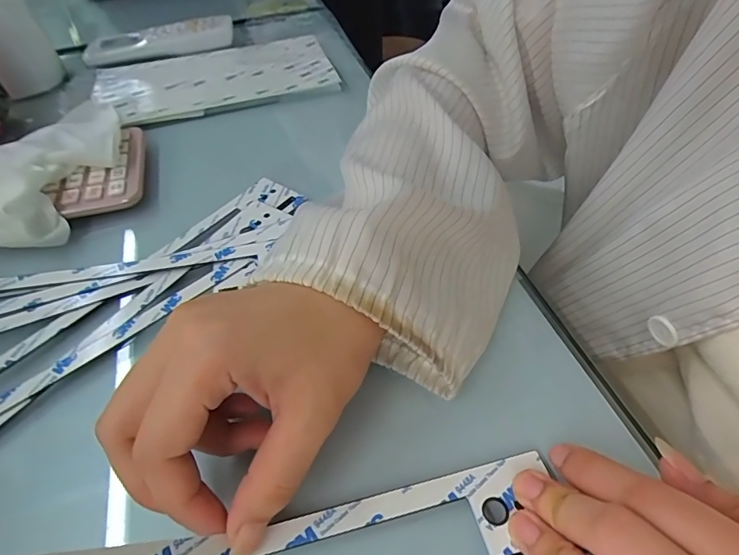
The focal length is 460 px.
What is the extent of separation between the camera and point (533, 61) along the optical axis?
10.55 inches

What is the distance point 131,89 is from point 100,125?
100 mm

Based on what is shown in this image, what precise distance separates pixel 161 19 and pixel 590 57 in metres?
0.833

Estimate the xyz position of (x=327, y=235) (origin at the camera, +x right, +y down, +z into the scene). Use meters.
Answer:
(-0.018, -0.018, 0.195)

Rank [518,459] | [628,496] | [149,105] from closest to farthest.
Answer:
1. [628,496]
2. [518,459]
3. [149,105]

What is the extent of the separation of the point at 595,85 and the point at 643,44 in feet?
0.093

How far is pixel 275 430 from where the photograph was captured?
17.5 cm

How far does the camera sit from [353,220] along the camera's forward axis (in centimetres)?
19.6

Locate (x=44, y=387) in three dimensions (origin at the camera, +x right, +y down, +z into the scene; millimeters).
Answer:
(-166, 56, 233)

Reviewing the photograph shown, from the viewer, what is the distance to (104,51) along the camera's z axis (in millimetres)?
493

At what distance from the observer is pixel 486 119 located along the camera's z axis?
0.286 meters

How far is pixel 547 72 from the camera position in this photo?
0.272 m

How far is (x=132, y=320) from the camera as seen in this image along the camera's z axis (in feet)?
0.850

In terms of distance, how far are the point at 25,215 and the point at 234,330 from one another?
0.719ft

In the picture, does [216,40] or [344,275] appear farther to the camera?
[216,40]

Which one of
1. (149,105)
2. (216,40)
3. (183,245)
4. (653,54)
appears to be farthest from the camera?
(216,40)

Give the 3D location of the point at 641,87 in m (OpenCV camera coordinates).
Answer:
(0.151, -0.105, 0.254)

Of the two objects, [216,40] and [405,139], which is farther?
[216,40]

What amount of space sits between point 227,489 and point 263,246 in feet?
0.465

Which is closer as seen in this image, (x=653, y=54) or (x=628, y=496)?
(x=628, y=496)

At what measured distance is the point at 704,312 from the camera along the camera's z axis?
21.4cm

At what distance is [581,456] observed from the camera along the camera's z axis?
0.181 metres

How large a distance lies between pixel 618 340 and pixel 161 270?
0.283m
